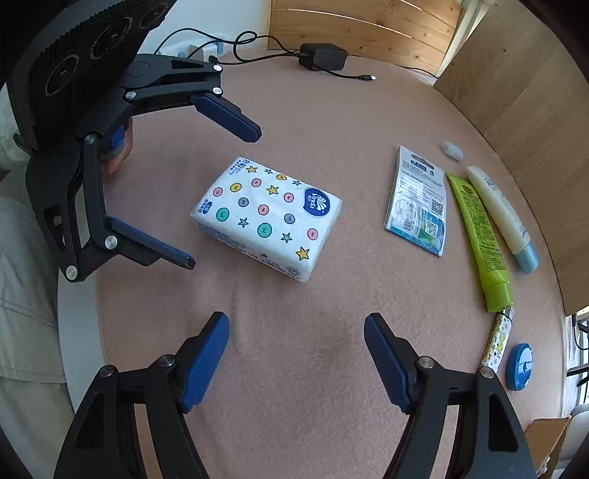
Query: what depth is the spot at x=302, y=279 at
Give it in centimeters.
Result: 12.4
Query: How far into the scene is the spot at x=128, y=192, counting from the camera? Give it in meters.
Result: 0.143
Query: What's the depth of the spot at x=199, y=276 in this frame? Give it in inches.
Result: 5.0
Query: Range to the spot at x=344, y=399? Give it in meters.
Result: 0.110
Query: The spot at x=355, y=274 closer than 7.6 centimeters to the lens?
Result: no
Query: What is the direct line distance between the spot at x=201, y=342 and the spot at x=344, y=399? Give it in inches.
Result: 3.4
